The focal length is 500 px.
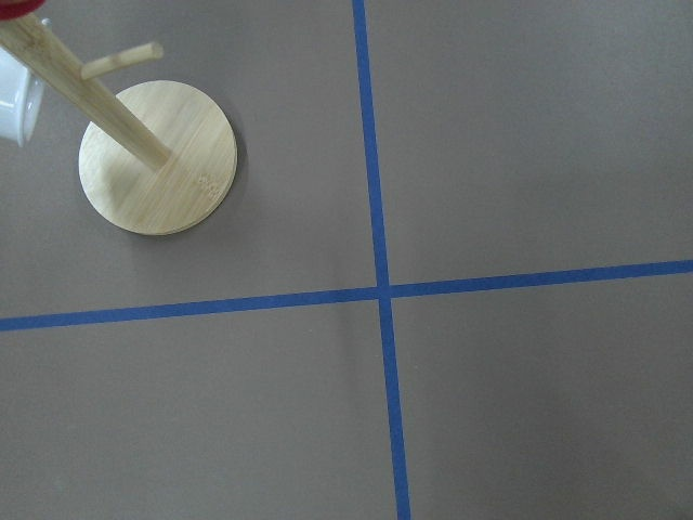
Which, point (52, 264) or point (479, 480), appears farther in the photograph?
point (52, 264)

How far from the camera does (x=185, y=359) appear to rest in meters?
0.396

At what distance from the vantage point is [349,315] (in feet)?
1.303

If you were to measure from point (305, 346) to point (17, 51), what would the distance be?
10.24 inches

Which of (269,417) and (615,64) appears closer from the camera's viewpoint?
(269,417)

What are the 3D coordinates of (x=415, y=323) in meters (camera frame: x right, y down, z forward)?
(0.054, 0.047, 0.395)

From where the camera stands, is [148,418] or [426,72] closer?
[148,418]

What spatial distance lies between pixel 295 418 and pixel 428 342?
11.8 cm

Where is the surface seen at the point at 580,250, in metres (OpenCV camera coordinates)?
(0.185, -0.010, 0.399)

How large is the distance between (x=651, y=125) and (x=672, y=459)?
264 mm

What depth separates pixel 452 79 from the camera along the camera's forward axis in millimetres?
420

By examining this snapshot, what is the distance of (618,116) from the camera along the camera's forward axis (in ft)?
1.354

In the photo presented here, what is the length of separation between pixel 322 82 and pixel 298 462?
306 millimetres

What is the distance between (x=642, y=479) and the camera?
1.235 ft

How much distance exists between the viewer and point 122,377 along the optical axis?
1.297 feet

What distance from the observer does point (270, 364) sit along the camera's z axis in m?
0.394

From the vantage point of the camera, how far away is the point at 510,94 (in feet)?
1.369

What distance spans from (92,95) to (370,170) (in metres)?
0.207

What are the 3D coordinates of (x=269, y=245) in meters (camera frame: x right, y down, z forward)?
(-0.063, -0.014, 0.406)

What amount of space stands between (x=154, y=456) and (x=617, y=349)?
1.204 ft

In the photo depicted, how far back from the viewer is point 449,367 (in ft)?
1.281
